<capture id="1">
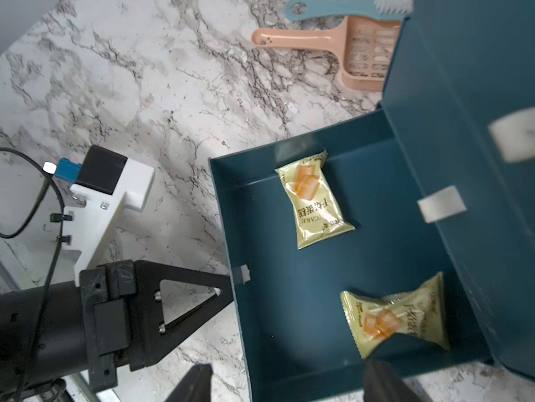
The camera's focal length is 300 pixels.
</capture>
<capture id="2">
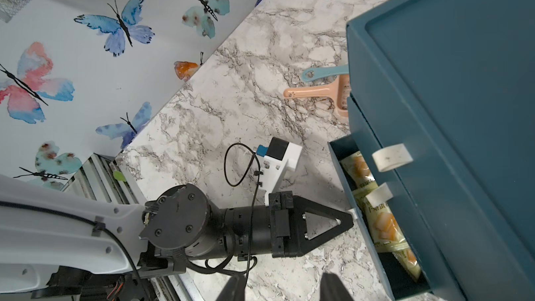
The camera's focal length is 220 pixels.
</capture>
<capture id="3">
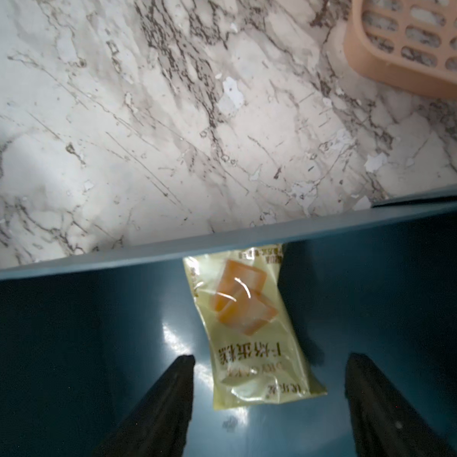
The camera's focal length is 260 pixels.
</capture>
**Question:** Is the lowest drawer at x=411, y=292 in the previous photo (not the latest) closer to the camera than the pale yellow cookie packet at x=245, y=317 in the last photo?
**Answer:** No.

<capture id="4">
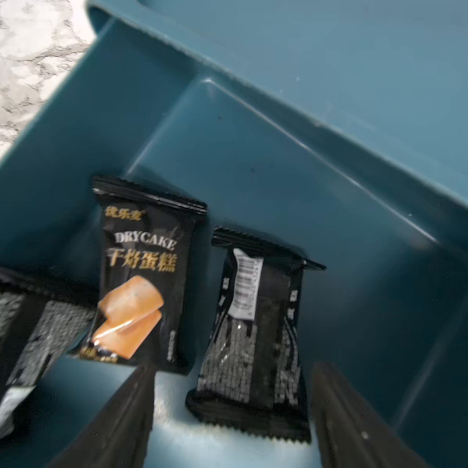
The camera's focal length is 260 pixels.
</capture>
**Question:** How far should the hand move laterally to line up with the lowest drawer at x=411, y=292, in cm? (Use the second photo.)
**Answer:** Right by 13.9 centimetres.

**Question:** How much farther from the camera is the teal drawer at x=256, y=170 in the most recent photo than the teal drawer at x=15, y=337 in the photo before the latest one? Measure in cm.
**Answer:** 6.2 centimetres.

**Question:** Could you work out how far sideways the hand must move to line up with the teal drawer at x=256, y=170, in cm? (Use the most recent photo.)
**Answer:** Right by 1.5 centimetres.

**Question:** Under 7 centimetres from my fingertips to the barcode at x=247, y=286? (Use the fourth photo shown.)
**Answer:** Yes.

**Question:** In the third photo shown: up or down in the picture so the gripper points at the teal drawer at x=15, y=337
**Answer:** Up.

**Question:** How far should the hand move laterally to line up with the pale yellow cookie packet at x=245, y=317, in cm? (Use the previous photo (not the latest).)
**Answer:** Left by 0.9 centimetres.

